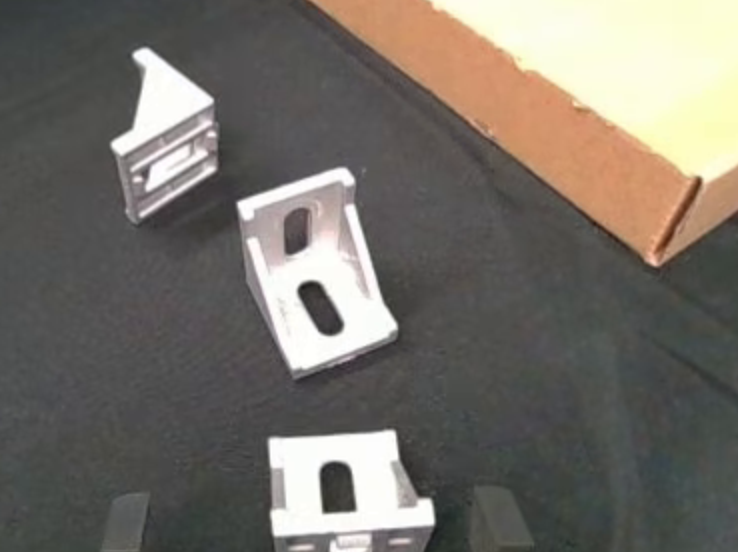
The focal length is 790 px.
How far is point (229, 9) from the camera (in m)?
0.356
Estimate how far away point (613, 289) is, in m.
0.254
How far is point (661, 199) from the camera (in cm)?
24.1
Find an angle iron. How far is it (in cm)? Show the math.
Position in the image: (353, 517)
Edges: (270, 518), (432, 506)
Span in pixels = sqrt((432 - 270)**2 + (518 - 506)**2) = 162 px
Real span ~ 3.5 cm
Depth = focal length * real span / span in pixels = 790 * 3.5 / 162 = 17.1 cm
